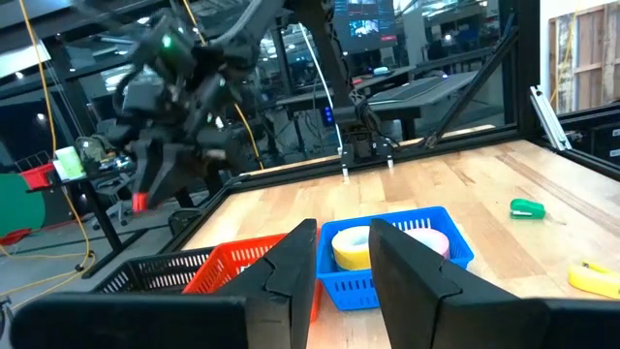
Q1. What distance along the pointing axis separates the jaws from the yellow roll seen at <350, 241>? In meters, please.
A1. That'd be 0.226m.

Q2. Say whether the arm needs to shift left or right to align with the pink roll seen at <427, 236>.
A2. Easy: right.

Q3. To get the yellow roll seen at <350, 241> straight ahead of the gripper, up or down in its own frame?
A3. Move the gripper down.

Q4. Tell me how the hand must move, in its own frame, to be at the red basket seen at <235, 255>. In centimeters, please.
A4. Move the gripper 11.7cm left, 19.1cm down and 27.1cm forward.

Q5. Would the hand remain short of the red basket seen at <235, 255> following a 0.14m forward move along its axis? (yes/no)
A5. yes

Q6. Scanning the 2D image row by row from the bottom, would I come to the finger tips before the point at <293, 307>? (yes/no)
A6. No.

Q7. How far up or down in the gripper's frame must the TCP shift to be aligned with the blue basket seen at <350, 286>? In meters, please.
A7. You'd move 0.154m down.

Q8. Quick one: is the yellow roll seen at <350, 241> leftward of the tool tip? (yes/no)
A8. no

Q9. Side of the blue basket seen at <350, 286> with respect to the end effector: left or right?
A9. The answer is right.

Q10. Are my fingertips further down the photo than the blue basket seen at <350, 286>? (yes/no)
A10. No.

